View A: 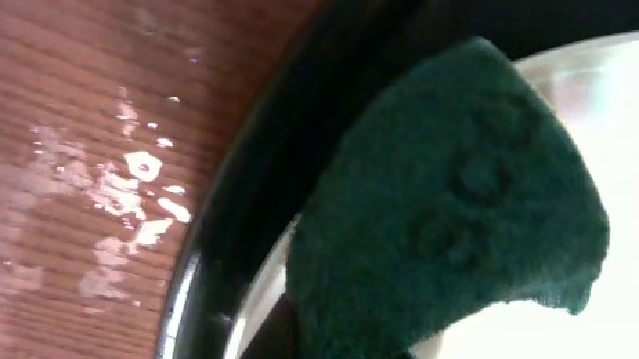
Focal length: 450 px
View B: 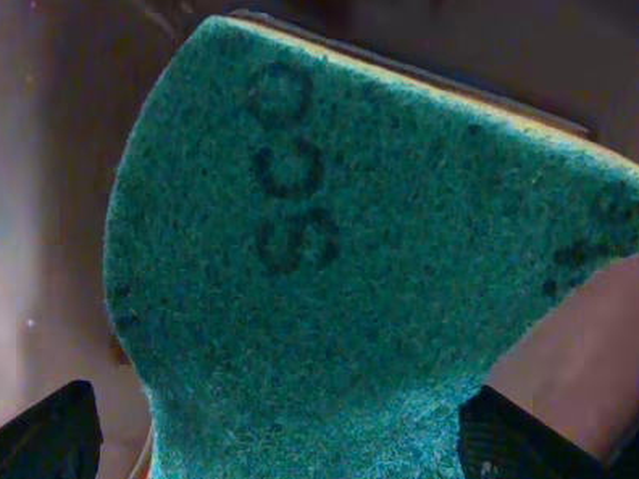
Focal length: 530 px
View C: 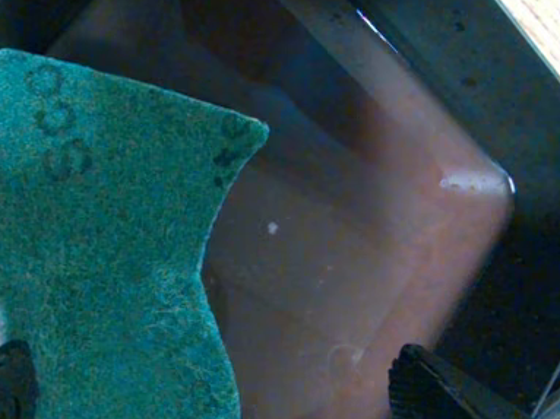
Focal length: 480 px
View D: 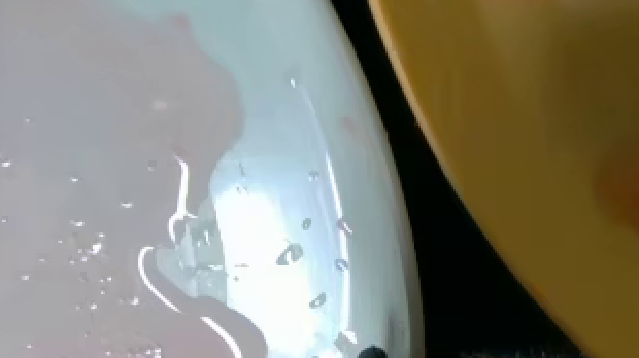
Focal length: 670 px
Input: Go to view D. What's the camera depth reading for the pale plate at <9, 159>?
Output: 0.123 metres
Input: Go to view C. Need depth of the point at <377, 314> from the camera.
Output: 0.183 metres
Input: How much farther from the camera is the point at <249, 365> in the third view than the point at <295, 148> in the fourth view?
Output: 0.058 metres
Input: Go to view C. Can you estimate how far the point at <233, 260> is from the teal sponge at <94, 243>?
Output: 0.057 metres
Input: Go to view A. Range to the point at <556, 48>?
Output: 0.102 metres
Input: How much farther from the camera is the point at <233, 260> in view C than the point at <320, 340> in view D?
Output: 0.049 metres
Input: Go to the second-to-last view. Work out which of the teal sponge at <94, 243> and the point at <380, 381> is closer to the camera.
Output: the teal sponge at <94, 243>
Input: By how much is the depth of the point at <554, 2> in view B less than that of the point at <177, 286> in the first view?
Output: 0.024 metres
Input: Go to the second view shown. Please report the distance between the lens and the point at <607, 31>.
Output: 0.091 metres
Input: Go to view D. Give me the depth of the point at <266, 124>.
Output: 0.103 metres
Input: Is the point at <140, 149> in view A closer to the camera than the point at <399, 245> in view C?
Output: yes
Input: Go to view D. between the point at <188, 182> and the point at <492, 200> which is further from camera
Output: the point at <188, 182>
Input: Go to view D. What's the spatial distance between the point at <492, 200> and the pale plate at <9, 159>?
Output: 0.085 metres
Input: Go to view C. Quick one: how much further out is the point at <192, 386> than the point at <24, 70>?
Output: 0.024 metres
